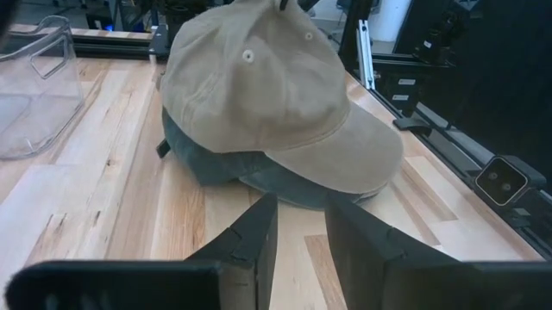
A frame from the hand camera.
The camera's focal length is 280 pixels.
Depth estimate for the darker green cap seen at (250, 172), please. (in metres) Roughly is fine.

roughly 0.27 m

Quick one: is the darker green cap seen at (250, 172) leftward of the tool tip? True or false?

true

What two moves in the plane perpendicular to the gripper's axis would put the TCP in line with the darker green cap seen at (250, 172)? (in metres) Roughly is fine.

left: 0.04 m / down: 0.05 m

